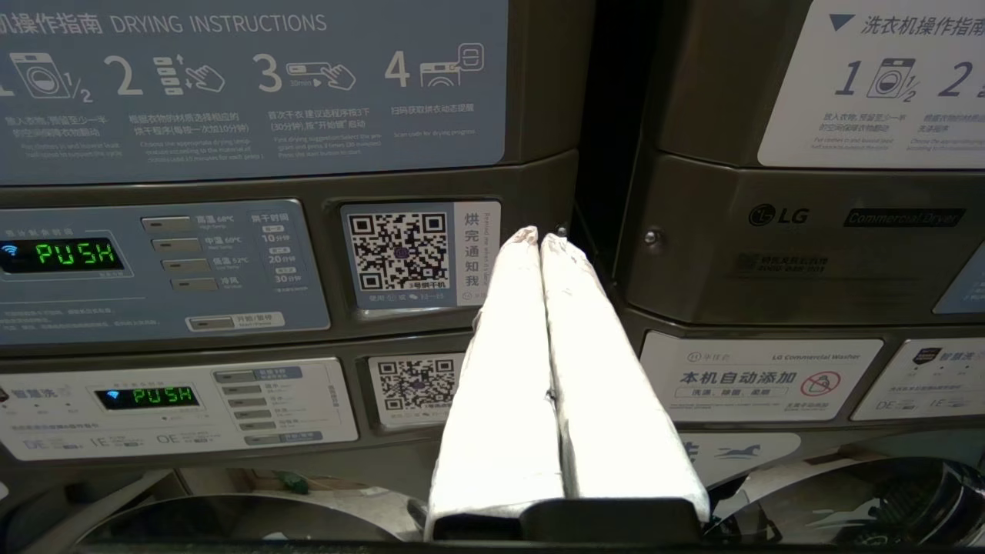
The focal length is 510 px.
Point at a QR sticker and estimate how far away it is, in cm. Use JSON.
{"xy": [398, 241], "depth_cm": 32.6}
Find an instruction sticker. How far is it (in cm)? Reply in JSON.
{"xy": [733, 382], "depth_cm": 43.1}
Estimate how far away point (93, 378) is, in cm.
37.0
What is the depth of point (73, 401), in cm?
38.5
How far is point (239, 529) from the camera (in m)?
0.568
